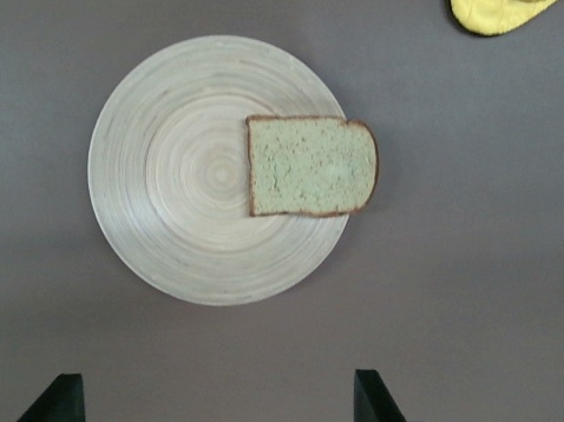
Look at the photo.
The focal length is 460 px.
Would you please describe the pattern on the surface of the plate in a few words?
Fine concentric rings
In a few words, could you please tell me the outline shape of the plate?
Round, like a circle
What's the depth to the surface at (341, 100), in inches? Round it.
about 22 inches
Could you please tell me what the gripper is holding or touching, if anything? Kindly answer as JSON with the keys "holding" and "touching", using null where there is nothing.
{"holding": null, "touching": null}
